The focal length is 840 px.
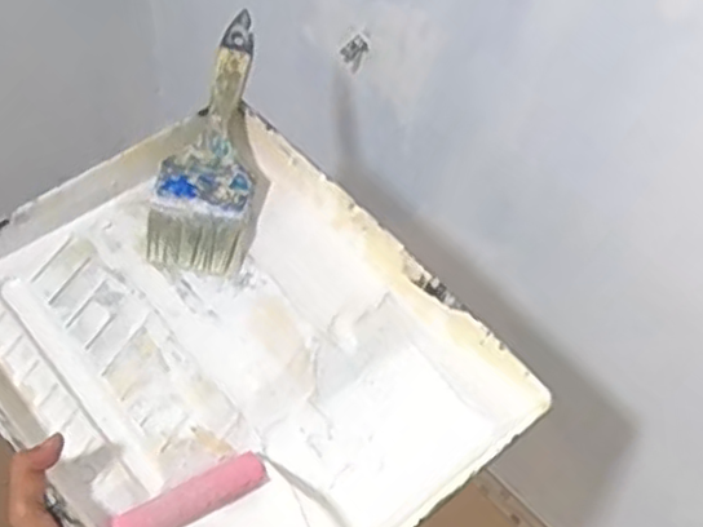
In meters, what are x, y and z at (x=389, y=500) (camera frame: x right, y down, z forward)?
(0.025, 0.164, 0.572)

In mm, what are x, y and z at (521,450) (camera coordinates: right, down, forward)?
(183, 207, 938)

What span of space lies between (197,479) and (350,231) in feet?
0.729

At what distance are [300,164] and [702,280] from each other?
0.318m

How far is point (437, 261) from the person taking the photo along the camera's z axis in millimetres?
867

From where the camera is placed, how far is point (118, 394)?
0.553 meters

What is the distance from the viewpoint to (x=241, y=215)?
0.641m

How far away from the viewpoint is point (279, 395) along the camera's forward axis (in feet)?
1.926

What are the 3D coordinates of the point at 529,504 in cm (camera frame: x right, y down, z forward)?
(19.0, 26.4, 92.6)

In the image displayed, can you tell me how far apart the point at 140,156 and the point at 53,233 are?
9.0 centimetres

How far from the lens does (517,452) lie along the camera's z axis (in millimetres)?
940

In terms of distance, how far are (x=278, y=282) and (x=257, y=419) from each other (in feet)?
0.356

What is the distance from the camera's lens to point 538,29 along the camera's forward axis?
27.97 inches

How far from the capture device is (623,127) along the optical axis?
68.8cm

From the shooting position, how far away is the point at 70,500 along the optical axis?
19.52 inches

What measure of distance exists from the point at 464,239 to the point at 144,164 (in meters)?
0.337

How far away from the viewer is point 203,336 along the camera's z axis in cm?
59.7

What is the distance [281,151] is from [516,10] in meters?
0.215
